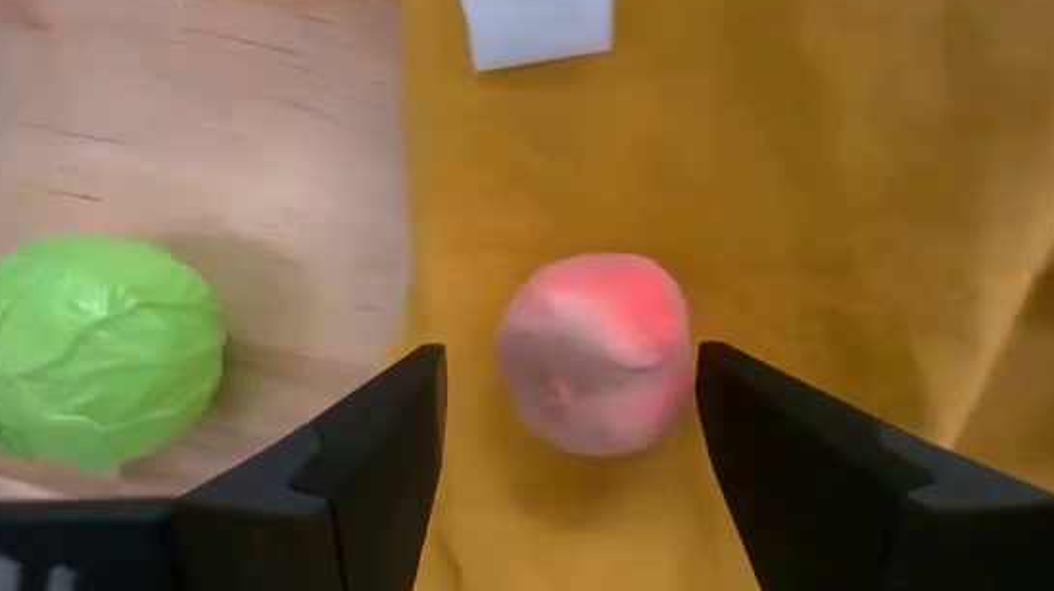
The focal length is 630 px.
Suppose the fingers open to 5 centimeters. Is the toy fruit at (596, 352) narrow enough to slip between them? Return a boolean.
True
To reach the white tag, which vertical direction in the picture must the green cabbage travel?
Up.
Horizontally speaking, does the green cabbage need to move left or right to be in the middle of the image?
Right.
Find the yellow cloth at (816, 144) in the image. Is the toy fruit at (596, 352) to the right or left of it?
Left.
